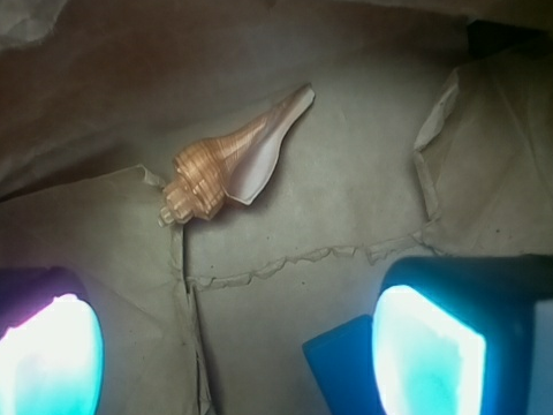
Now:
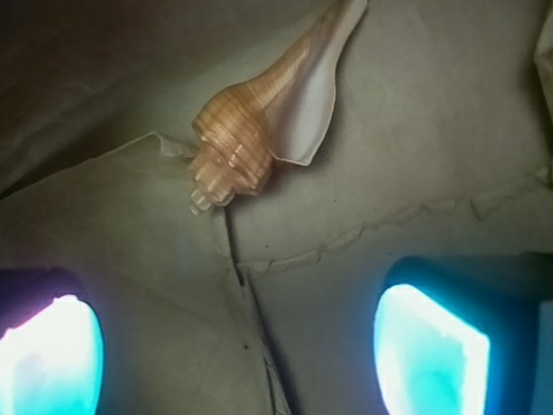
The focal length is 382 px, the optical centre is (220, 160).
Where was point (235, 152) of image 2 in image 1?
[199, 184]
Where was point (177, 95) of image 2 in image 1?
[161, 141]
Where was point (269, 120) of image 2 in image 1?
[227, 167]
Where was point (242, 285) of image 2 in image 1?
[188, 293]
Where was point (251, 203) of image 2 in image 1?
[204, 231]
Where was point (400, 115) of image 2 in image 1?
[321, 180]
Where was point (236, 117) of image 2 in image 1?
[204, 159]
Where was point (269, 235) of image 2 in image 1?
[214, 258]
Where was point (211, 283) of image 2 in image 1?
[164, 290]
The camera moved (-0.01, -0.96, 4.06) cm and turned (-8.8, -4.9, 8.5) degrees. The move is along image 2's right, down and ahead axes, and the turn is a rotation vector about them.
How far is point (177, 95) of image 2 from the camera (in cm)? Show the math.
In image 1: (161, 141)
Lens distortion: small
With the camera's turn undone = (161, 141) rotated by (8.8, 4.9, -8.5) degrees = (187, 89)
Parallax in x = 187 − 177 = 10 px
Pixels from centre = 187 − 220 = -33 px
Depth = (focal length × move right − pixels from centre × move ahead) ÷ parallax = (382 × (-0.01) − (-33) × 4.06) ÷ 10 = (-3.82 − (-133.98)) ÷ 10 = 130.16 ÷ 10 = 13.0 cm
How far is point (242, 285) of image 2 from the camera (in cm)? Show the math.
In image 1: (188, 293)
Lens distortion: small
With the camera's turn undone = (188, 293) rotated by (8.8, 4.9, -8.5) degrees = (236, 231)
Parallax in y = 231 − 285 = -54 px
Pixels from centre = 231 − 160 = 71 px
Depth = (focal length × move down − pixels from centre × move ahead) ÷ parallax = (382 × (-0.96) − 71 × 4.06) ÷ (-54) = (-366.72 − 288.26) ÷ (-54) = -654.98 ÷ (-54) = 12.1 cm
